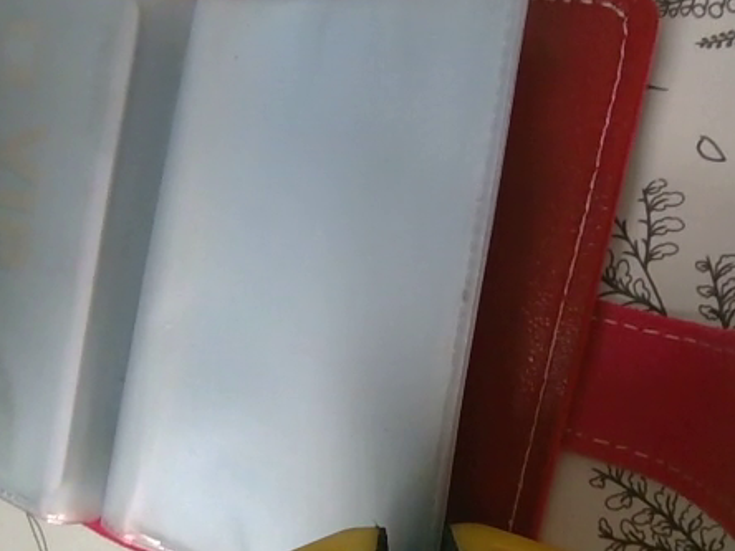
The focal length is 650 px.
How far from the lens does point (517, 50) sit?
0.081 metres

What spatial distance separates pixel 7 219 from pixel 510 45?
9.6cm

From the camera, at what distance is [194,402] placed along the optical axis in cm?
10.5

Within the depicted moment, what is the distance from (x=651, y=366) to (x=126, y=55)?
0.317 ft

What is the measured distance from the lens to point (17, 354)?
0.121 m

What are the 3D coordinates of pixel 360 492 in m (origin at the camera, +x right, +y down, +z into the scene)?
(-0.001, 0.030, 0.090)

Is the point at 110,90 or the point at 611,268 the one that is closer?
the point at 611,268

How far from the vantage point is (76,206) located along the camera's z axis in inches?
4.58

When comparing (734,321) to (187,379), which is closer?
(734,321)

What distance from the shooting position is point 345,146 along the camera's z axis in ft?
0.302

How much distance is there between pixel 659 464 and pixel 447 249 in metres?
0.040

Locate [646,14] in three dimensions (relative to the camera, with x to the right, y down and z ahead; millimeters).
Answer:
(38, -35, 87)

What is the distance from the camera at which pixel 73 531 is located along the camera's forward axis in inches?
5.02

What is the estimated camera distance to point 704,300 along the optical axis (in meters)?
0.083

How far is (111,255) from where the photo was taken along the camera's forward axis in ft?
0.369

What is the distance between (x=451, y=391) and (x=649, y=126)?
46 millimetres

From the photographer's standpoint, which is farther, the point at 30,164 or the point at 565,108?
the point at 30,164

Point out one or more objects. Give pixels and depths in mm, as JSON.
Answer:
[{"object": "frosted sleeve", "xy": [355, 277], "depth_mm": 90}]
